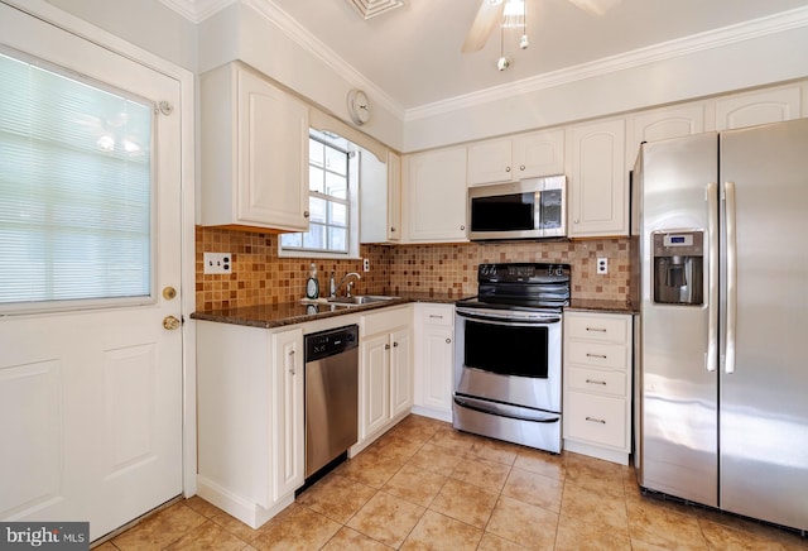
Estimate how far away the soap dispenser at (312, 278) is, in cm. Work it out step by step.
Edges: (312, 262), (312, 299)
Real span ≈ 25.6 cm
Span in pixels = 299 − 262 = 37 px
Focal length ≈ 350 px
Distance = focal length × real span / span in pixels = 350 × 25.6 / 37 = 242.2 cm
